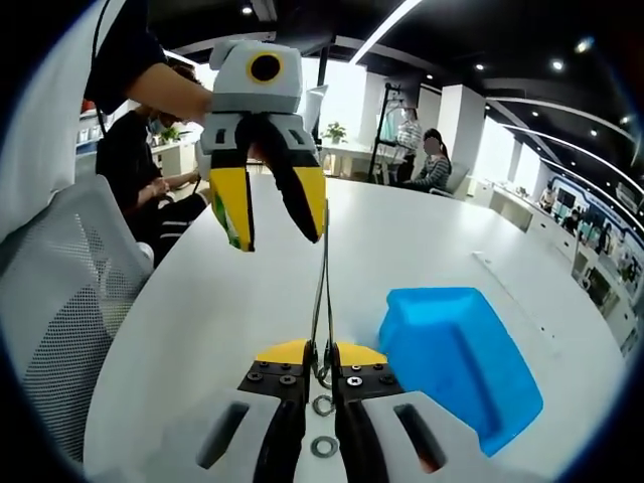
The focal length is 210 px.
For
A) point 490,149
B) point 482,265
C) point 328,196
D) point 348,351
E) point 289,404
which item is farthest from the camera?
point 490,149

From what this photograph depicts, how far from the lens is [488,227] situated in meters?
0.554

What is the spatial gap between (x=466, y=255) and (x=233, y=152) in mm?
440

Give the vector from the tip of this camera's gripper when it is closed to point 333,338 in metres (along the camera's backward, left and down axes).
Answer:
(-0.064, -0.006, 0.026)

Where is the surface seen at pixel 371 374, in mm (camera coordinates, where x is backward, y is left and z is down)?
(-76, -20, 54)

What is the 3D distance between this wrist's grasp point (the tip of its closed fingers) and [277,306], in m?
0.104

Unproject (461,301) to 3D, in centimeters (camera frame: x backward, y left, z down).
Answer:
(-19.6, -15.4, 6.2)

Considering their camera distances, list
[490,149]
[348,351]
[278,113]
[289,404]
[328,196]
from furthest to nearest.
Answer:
[490,149], [328,196], [278,113], [348,351], [289,404]

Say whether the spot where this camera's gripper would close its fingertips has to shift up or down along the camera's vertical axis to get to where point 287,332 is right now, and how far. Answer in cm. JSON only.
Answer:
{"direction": "down", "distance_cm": 2.0}

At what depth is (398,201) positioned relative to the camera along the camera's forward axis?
1.973 ft

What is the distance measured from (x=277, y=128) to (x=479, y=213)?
85.9cm

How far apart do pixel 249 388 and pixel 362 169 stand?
281.7 centimetres

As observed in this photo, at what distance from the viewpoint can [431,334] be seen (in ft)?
0.643

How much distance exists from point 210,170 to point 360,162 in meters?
2.789

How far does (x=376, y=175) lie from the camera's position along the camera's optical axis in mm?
2210

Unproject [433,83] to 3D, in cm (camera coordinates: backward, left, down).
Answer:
(-303.9, -231.1, -343.6)

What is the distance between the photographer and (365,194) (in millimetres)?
605

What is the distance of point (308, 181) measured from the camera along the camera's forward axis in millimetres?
120

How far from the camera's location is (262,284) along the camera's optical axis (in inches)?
9.49

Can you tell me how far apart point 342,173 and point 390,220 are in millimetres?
2869

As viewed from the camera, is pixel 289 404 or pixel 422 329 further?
pixel 422 329

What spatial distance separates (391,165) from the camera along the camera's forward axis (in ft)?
6.910

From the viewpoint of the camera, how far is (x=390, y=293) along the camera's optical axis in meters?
0.176

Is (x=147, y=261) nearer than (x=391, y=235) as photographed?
Yes

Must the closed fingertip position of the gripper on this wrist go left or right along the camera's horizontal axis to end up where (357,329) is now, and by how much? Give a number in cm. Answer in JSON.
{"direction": "right", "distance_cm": 3.1}

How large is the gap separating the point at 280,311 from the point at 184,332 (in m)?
0.103

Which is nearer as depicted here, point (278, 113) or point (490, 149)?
point (278, 113)
